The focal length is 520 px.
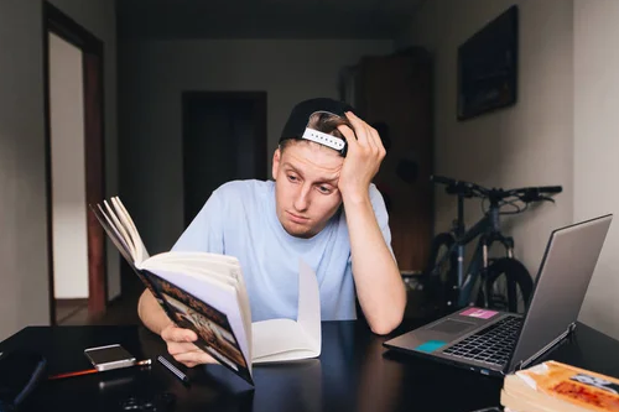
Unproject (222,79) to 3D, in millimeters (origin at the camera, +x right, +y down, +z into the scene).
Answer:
(-1021, -1477, 6107)

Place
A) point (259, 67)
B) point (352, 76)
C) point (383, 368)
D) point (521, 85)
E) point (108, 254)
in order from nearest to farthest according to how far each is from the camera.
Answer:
point (383, 368) → point (521, 85) → point (108, 254) → point (352, 76) → point (259, 67)

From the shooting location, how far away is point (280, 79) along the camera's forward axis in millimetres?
6121

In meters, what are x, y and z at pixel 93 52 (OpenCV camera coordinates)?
(-1.57, -1.12, 3.80)

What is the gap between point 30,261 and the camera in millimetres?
2828

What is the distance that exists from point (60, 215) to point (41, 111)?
1.64 meters

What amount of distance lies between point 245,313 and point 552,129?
2142mm

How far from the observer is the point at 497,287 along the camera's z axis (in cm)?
257

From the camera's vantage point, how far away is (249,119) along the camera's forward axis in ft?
23.6

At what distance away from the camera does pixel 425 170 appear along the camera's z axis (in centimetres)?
459

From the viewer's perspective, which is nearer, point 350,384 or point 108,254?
point 350,384

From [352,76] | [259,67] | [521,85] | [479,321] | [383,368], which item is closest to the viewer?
[383,368]

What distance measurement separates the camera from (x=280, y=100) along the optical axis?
6135 mm

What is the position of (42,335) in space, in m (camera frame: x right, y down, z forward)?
(-0.54, 0.26, 1.07)

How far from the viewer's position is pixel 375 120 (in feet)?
14.8

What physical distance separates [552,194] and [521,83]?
0.71 m

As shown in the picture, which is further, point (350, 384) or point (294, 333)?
point (294, 333)

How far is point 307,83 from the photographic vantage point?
612 cm

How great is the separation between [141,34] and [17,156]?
355 cm

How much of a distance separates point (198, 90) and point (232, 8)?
55.6 inches

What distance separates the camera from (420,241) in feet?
15.2

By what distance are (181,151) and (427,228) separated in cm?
306

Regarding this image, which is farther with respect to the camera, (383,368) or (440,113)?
(440,113)
